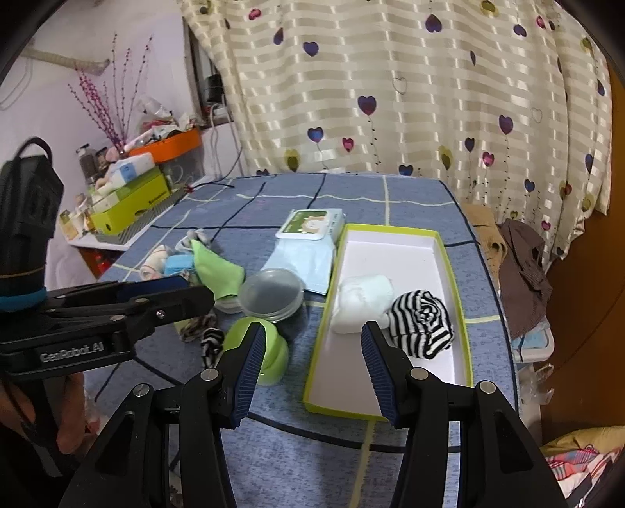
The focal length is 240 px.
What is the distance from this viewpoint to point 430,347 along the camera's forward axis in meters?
0.212

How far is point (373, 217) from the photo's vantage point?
453mm

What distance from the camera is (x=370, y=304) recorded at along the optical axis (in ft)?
0.815

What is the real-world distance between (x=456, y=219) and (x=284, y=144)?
0.534 metres

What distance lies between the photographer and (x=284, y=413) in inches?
7.92

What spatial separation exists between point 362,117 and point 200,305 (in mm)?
710

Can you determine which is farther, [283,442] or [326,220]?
[326,220]

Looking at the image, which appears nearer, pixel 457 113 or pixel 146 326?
pixel 146 326

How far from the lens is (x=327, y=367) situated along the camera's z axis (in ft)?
0.768

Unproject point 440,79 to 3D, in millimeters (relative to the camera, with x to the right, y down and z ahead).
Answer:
(357, -514, 443)

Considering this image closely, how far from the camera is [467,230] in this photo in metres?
0.373

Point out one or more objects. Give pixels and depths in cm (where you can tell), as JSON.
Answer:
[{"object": "green-rimmed tray", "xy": [446, 267], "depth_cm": 29.4}, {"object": "black-and-white striped roll", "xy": [424, 322], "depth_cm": 22.5}, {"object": "white rolled sock", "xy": [361, 299], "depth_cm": 24.9}, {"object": "clear round plastic lid", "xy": [272, 295]}]

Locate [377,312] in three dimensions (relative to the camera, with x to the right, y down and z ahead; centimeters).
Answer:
(7.1, 5.0, 25.0)

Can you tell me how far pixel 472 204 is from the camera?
58.2cm

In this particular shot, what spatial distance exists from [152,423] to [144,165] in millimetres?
819

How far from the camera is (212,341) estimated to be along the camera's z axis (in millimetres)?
242

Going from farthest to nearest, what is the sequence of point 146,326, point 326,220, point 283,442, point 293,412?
point 326,220, point 293,412, point 283,442, point 146,326

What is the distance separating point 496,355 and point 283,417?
24.5 centimetres
